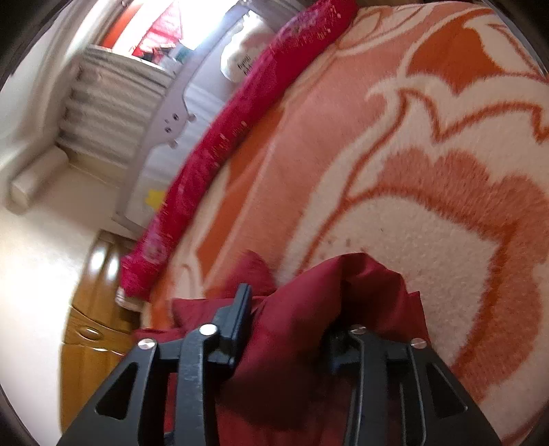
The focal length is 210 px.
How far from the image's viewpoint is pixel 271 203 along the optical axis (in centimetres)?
34.2

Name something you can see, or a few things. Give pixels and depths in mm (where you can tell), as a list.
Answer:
- white bed rail (171, 116): 997 mm
- wooden headboard (89, 343)
- jacket (343, 294)

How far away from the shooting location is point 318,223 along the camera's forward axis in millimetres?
243

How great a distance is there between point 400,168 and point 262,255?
0.22m

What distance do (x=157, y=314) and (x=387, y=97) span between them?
100.2cm

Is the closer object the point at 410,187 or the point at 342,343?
the point at 342,343

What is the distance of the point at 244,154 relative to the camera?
22.17 inches

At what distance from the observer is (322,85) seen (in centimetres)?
36.9

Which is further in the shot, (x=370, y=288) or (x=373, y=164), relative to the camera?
(x=373, y=164)

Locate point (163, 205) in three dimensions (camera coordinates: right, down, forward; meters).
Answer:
(-0.526, -0.135, 0.852)

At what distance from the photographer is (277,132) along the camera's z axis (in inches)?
17.46

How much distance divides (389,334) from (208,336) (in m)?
0.08

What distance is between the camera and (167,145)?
3.661 ft

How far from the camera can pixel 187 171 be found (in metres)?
0.72

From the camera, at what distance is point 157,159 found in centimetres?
115.6

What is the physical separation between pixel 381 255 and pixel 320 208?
0.334ft

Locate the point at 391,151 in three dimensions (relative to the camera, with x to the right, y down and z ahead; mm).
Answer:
(122, -91, 193)

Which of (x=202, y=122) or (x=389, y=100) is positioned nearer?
(x=389, y=100)
